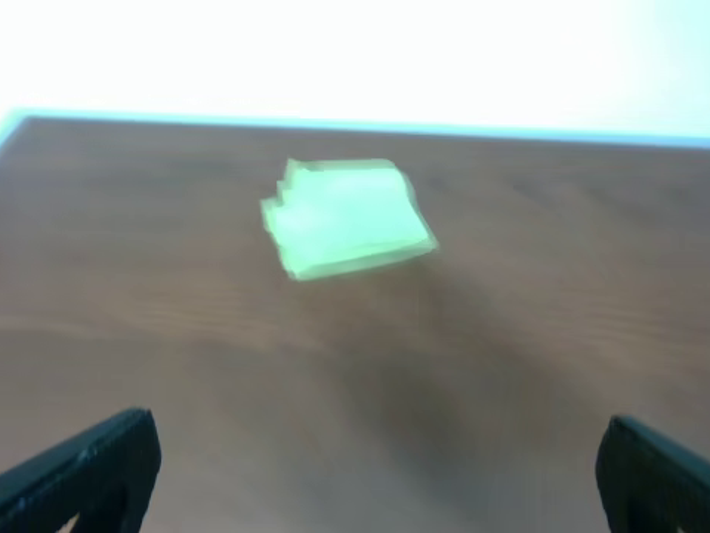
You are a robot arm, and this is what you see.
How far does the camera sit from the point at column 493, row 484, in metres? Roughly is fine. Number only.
0.39
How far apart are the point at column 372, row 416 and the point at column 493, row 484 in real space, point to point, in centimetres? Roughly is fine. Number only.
11
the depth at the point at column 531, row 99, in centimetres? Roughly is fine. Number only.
64
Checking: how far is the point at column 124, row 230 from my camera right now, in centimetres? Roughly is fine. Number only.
56
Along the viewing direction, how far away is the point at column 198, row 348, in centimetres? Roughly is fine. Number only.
47
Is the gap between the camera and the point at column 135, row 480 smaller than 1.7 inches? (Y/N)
N.
